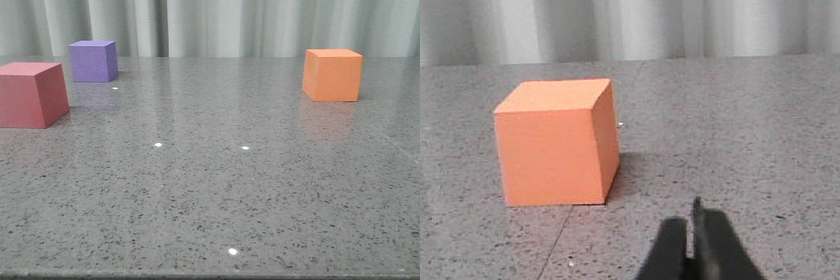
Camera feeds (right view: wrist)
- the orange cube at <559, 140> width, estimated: 8cm
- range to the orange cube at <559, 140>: 38cm
